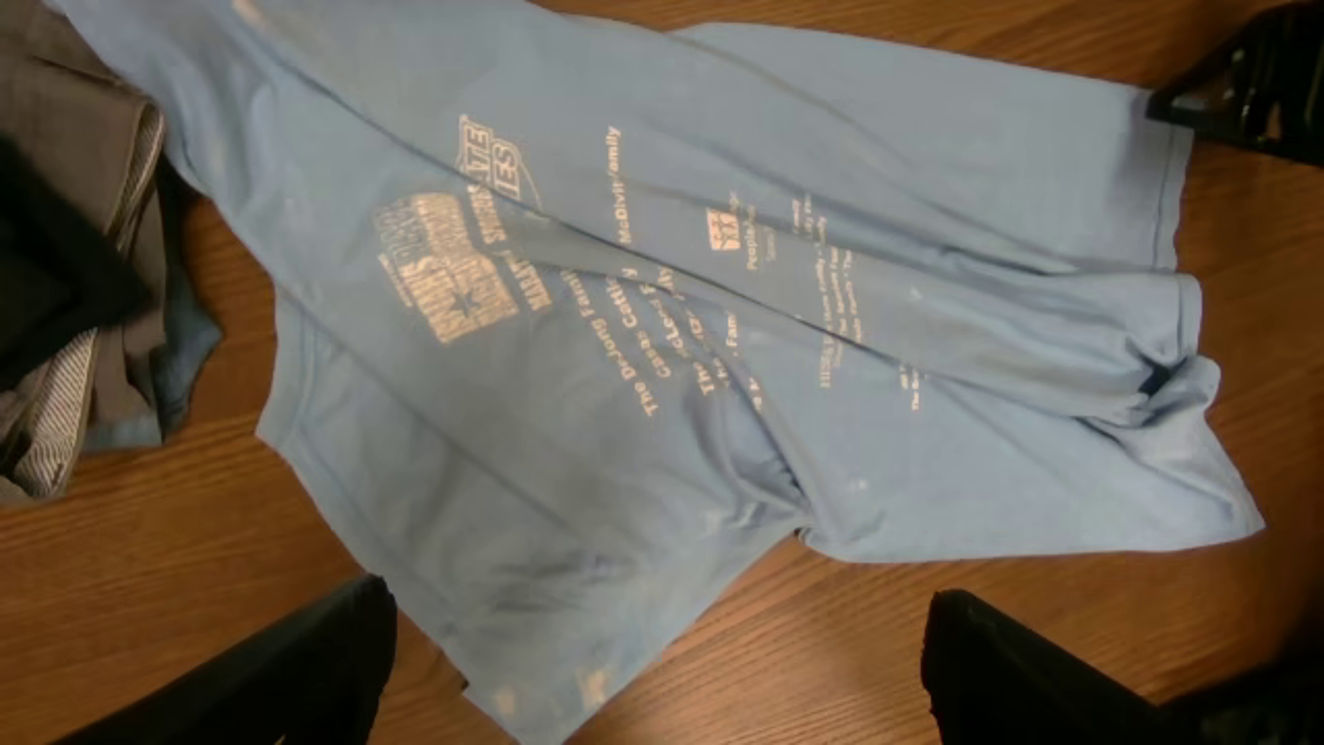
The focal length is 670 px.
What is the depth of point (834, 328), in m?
0.43
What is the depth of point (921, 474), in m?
0.44
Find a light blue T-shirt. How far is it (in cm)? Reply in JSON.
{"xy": [729, 286], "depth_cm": 41.8}
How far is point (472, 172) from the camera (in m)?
0.39
